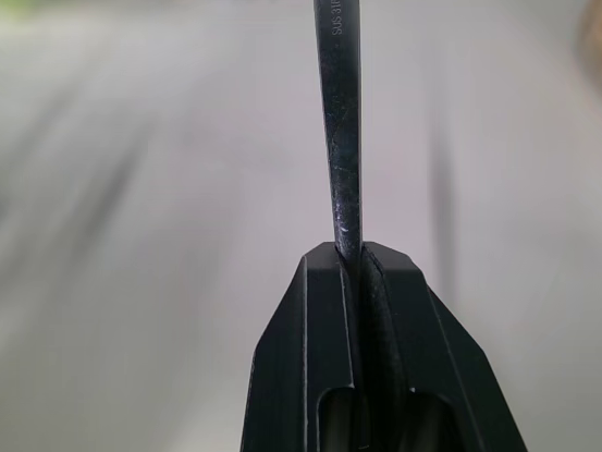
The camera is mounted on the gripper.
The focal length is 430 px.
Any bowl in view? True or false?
false
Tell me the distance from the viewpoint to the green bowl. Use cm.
green bowl not visible
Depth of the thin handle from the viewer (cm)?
8.4
